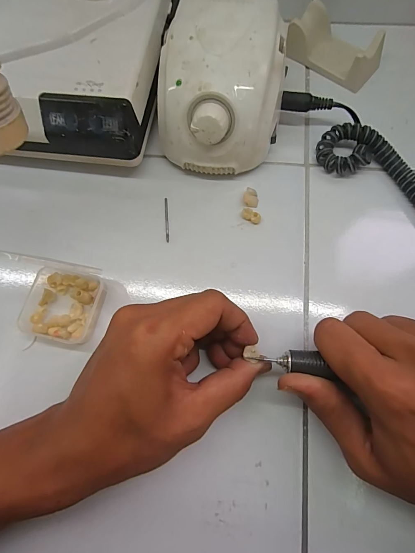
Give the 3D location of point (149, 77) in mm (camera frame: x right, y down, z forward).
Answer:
(-51, -174, 247)

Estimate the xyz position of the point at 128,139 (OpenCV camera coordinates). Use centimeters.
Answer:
(-6.4, -11.1, 23.2)

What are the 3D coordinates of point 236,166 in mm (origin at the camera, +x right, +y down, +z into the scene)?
(25, -97, 255)

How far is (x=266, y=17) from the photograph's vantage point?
21.8 centimetres

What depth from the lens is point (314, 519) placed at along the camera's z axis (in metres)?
0.20

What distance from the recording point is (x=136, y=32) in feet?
0.79

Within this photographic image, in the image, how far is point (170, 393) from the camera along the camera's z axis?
0.17 m

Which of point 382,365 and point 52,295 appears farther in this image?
point 52,295

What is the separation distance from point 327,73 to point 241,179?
154mm

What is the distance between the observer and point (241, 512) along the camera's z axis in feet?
0.68

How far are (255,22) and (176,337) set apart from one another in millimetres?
240

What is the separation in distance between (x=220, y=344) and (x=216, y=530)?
4.69 inches

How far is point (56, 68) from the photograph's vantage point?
0.22 m

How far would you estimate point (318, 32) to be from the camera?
298mm

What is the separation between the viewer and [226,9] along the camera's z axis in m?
0.22

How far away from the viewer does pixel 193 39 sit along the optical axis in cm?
21.6

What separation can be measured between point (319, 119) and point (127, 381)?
0.955 feet

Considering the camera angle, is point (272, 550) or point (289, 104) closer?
point (272, 550)

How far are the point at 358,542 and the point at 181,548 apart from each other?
4.47 inches

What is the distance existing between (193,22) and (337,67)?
164 mm

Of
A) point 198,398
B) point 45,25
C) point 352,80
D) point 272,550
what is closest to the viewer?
point 198,398

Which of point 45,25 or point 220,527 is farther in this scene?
point 45,25

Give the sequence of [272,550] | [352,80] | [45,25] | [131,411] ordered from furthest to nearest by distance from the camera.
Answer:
[352,80], [45,25], [272,550], [131,411]
